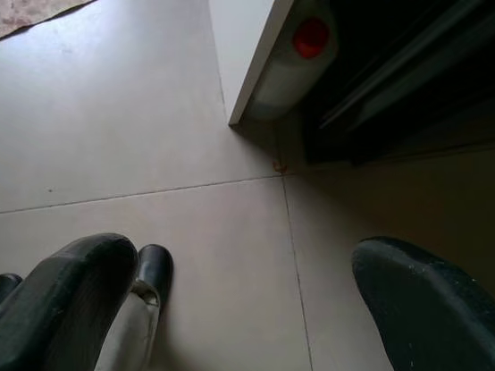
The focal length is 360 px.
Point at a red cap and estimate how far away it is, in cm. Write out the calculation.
Position in the image: (301, 53)
Edge pixels: (297, 51), (324, 24)
Span in the image = √((324 - 297)² + (51 - 24)²) = 38 px
True span ≈ 4.6 cm
Distance from the camera = focal length · true span / span in the image = 360 · 4.6 / 38 = 43.6 cm
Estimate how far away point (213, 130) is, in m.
0.666
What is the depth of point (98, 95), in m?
0.664
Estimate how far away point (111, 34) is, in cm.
66.7
